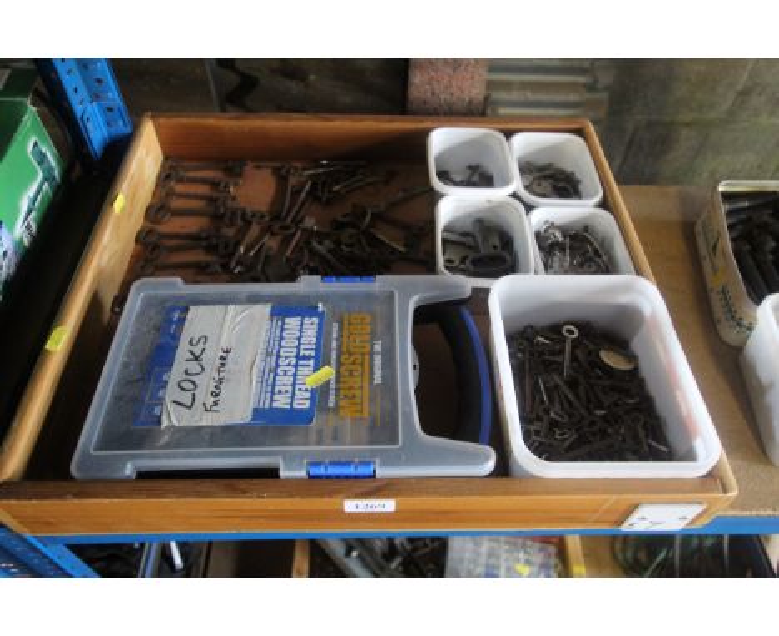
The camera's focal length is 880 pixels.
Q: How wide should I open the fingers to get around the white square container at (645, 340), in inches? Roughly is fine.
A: 8 in
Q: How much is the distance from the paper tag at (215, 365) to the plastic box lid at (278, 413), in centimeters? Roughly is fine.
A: 7 cm
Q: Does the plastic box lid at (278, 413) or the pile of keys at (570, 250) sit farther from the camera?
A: The pile of keys
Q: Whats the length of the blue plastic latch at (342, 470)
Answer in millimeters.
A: 51 mm
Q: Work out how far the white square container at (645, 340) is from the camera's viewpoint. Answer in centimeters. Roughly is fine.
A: 79 cm
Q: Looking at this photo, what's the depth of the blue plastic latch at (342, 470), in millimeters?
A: 681 mm
